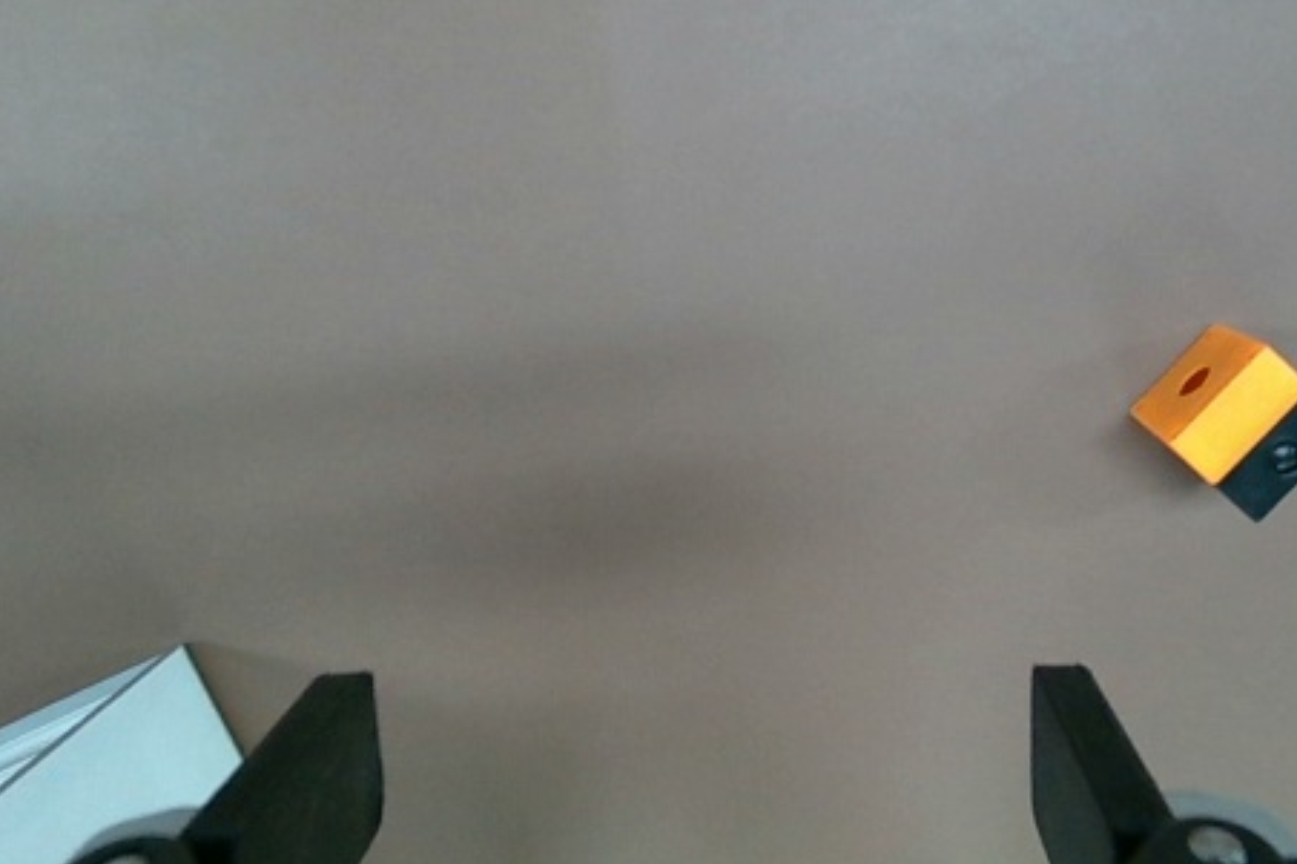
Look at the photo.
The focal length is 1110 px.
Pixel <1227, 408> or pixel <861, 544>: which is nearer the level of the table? The one that's lower is pixel <861, 544>.
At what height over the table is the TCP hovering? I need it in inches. The tool tip's height over the table is 18.9 inches.
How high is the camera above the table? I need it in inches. The camera is 24.9 inches above the table.
